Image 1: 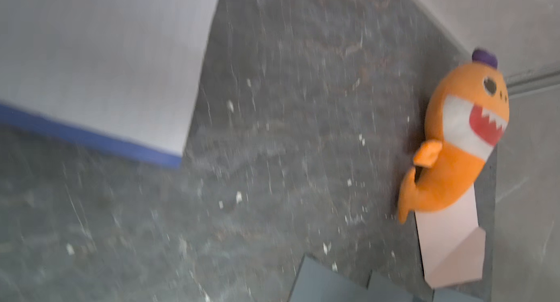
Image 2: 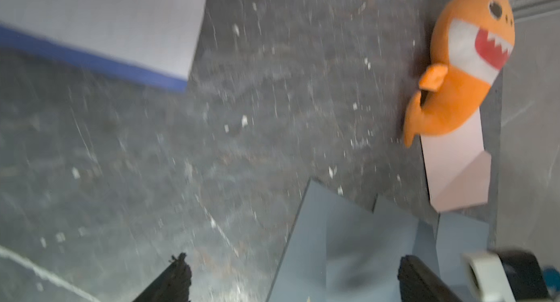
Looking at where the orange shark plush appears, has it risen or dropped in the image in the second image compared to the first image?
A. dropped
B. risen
B

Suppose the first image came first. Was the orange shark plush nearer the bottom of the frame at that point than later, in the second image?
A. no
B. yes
B

